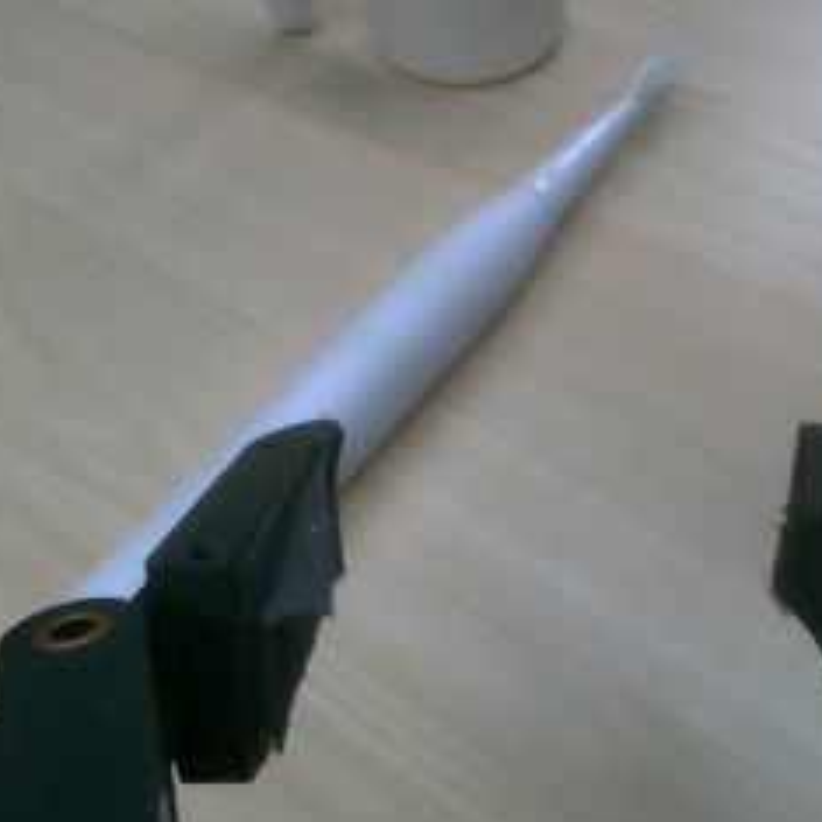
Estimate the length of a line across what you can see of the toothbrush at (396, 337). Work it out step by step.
True span ≈ 2.3 cm
Opposite edges: (368, 308), (436, 379)
Apparent span = √((436 − 368)² + (379 − 308)²) = 98 px
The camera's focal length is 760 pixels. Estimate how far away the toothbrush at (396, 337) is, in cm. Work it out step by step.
Distance from the camera = focal length × true span ÷ apparent span = 760 × 2.3 ÷ 98 = 17.8 cm
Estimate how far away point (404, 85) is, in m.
0.261
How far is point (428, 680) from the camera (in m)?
0.155
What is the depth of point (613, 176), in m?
0.232
